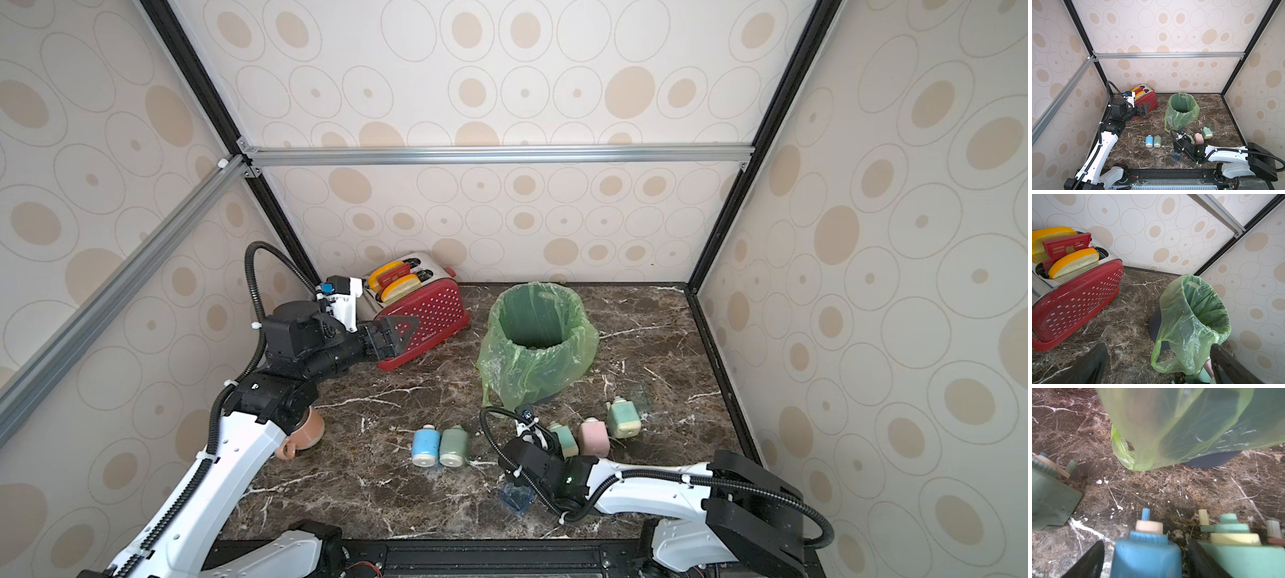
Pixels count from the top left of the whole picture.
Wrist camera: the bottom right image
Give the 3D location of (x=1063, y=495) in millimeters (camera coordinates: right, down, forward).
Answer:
(-122, 15, 127)

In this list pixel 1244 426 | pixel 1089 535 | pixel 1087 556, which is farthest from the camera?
pixel 1089 535

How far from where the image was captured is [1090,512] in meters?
0.159

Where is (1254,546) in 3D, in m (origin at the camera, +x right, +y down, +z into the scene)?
(0.068, 0.043, 0.088)

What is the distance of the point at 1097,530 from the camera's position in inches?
5.95

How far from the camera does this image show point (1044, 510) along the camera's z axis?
0.356 feet

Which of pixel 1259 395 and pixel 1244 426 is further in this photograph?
pixel 1244 426

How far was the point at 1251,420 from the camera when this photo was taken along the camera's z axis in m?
0.085

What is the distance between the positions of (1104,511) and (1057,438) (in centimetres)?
18.0

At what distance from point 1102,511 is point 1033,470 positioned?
3.61 inches

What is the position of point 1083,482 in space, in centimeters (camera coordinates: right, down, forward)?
(-12.9, 0.0, 17.4)

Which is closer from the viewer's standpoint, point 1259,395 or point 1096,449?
point 1259,395

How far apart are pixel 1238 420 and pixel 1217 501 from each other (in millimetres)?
123

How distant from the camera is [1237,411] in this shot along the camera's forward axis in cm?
7.4

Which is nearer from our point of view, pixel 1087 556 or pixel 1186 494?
pixel 1087 556

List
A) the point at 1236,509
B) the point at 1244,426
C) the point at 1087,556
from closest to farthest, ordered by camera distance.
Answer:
the point at 1087,556 < the point at 1244,426 < the point at 1236,509

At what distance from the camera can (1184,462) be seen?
0.192 meters

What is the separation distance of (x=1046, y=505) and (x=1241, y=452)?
0.304 m

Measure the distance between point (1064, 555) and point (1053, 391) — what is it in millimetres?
355

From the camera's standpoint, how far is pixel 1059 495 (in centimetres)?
12.2

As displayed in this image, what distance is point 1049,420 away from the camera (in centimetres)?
21.6

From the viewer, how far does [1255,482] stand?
0.199 m

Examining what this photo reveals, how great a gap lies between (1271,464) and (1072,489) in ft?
1.060
